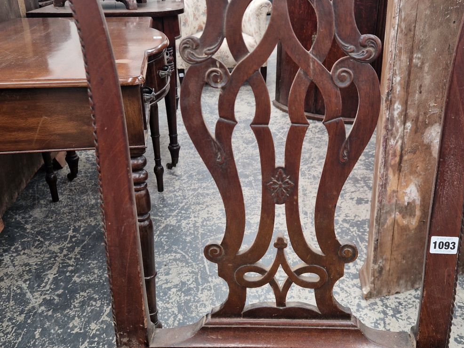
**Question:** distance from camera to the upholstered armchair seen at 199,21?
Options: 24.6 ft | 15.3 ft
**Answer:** 15.3 ft

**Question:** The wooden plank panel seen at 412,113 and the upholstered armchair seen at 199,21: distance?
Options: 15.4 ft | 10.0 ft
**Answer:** 10.0 ft

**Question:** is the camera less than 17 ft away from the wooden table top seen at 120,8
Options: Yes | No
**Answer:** Yes

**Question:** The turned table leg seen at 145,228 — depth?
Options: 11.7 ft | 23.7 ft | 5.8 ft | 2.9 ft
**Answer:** 5.8 ft

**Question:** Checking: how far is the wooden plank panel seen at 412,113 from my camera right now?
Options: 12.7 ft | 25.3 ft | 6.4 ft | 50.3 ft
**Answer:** 6.4 ft

